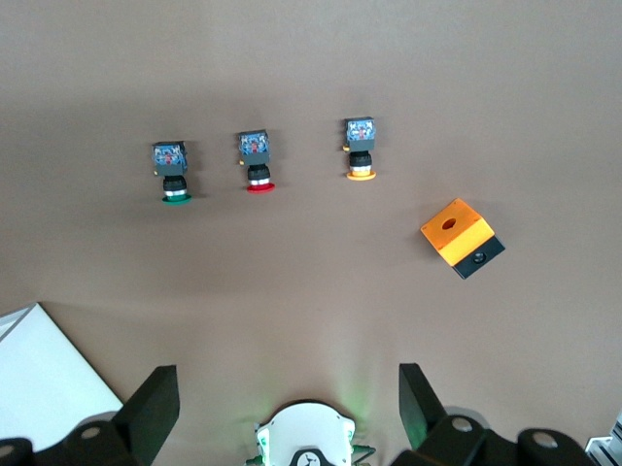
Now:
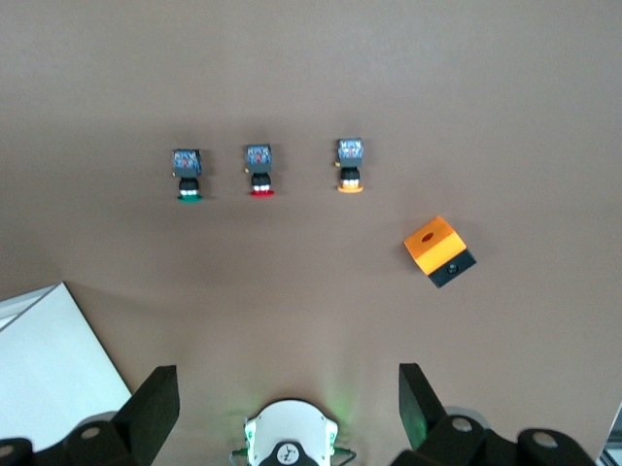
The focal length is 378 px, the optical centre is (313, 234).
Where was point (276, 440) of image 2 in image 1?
[294, 448]
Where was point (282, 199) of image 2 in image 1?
[283, 192]
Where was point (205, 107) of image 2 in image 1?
[186, 90]
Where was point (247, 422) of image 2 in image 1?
[259, 428]
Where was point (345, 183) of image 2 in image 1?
[355, 169]
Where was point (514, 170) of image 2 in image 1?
[541, 142]
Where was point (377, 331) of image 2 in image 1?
[393, 325]
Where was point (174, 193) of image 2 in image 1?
[158, 195]
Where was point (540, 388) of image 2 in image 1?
[561, 367]
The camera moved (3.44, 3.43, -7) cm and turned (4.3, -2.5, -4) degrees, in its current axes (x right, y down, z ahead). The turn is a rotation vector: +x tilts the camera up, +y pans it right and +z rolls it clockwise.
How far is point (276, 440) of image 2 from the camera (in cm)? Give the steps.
Match in image 1: (294, 448)
Lens distortion: small
With the camera's turn undone = (294, 448) rotated by (-4.3, 2.5, 4) degrees = (293, 485)
Shift in y = 485 - 440 = 45 px
Pixels from centre = 485 - 234 = 251 px
Depth = (focal length · move down - pixels from centre · move ahead) / shift = (378 · 3.43 - 251 · (-7)) / 45 = (1296.54 - (-1757)) / 45 = 3053.54 / 45 = 67.9 cm
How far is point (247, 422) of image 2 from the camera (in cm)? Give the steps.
Match in image 1: (259, 428)
Lens distortion: small
With the camera's turn undone = (259, 428) rotated by (-4.3, 2.5, 4) degrees = (259, 460)
Shift in y = 460 - 422 = 38 px
Pixels from centre = 460 - 234 = 226 px
Depth = (focal length · move down - pixels from centre · move ahead) / shift = (378 · 3.43 - 226 · (-7)) / 38 = (1296.54 - (-1582)) / 38 = 2878.54 / 38 = 75.8 cm
